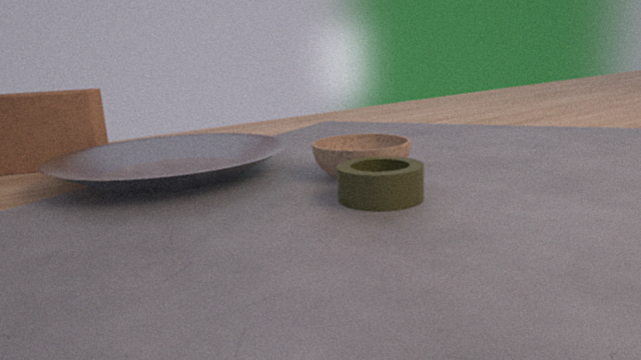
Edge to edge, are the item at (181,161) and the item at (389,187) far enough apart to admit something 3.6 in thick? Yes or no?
no

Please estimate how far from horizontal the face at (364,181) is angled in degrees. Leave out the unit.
90

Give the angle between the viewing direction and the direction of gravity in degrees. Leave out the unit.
76

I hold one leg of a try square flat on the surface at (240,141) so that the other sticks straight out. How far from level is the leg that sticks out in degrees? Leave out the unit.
63

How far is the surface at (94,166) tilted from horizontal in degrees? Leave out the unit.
26

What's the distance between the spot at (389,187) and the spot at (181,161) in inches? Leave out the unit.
8.0

